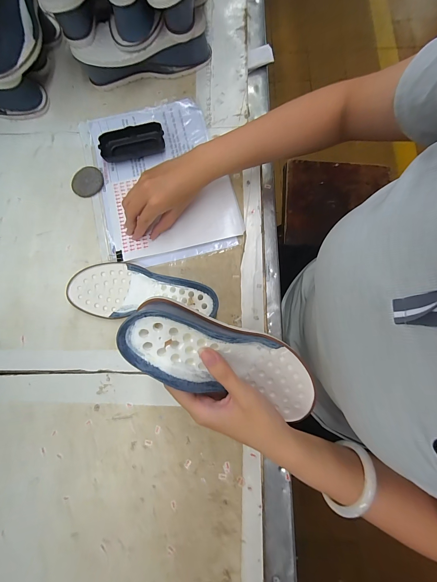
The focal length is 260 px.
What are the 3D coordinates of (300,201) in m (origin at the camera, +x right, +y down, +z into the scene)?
(0.229, -0.249, 0.714)

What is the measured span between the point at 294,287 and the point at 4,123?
63.5 centimetres

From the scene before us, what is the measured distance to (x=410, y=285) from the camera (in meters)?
0.185

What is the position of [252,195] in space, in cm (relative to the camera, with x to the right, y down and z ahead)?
(5.8, -16.2, 43.8)

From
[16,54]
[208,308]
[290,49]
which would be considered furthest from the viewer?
[290,49]

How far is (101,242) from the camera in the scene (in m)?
0.433

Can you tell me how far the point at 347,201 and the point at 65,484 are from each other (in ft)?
2.784

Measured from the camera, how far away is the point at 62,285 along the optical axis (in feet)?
1.388

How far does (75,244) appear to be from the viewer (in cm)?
43.5

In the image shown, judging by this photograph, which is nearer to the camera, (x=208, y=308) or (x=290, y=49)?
(x=208, y=308)

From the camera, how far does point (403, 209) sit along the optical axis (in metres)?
0.201

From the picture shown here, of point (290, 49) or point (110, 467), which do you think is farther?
point (290, 49)

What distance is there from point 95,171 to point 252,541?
0.616 m

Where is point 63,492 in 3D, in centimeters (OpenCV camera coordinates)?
(-21.5, 28.1, 35.8)

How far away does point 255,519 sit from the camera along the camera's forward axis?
34.7 cm

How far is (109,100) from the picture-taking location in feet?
1.631

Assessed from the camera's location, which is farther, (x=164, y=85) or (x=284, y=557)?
(x=164, y=85)

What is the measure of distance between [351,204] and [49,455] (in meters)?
0.843

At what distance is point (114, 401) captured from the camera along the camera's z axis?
1.259 feet

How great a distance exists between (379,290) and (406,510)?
0.798 feet

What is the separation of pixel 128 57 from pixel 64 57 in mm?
200

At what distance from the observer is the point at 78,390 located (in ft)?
1.275

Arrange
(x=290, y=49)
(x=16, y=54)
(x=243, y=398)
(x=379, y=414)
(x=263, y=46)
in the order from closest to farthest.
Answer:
(x=379, y=414) → (x=243, y=398) → (x=16, y=54) → (x=263, y=46) → (x=290, y=49)
